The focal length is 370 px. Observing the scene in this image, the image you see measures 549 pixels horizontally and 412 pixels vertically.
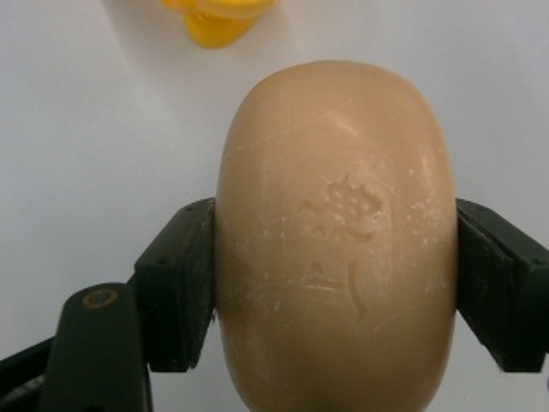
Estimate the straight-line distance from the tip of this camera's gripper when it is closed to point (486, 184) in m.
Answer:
0.109

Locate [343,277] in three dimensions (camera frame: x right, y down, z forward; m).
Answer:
(0.013, 0.013, 0.067)

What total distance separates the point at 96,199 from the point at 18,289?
5.1 centimetres

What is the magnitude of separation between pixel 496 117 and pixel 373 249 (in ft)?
0.507

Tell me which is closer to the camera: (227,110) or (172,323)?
(172,323)

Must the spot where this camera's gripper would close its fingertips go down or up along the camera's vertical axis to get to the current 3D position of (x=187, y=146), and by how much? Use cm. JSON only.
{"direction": "up", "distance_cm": 3.4}

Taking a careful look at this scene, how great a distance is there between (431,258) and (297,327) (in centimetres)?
2.9

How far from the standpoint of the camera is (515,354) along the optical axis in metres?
0.066

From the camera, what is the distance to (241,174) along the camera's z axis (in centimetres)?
7.3

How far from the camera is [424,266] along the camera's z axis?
7.0 cm

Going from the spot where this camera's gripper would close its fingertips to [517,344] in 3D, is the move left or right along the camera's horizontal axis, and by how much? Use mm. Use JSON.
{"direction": "right", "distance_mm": 28}

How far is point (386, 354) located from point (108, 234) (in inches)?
5.59

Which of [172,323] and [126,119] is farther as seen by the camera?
[126,119]

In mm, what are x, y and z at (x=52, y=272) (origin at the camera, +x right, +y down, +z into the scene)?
(-98, 29, 171)

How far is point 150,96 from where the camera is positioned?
0.586ft

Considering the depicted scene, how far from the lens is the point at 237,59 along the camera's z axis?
7.11 inches

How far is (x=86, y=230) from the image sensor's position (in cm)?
17.3

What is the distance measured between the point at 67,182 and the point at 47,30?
73 mm

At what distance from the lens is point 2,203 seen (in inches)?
6.85

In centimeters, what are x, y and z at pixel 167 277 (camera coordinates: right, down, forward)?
(-1.8, 1.2, 6.5)

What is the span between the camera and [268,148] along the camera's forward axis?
0.070 meters

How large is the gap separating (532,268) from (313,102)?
0.161 feet

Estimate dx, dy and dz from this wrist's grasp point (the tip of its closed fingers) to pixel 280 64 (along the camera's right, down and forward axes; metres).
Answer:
(-0.014, -0.075, 0.069)

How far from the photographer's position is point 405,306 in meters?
0.068
